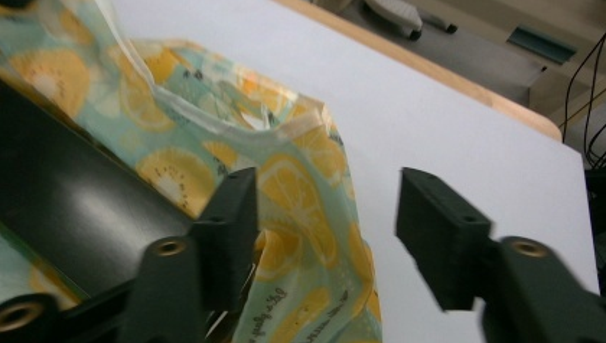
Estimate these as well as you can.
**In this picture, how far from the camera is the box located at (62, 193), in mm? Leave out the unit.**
138

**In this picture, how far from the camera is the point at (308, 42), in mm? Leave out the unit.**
356

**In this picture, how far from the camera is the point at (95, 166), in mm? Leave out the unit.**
149

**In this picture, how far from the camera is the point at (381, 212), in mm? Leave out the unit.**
235

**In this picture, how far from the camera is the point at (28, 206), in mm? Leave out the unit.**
131

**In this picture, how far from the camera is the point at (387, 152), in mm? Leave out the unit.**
275

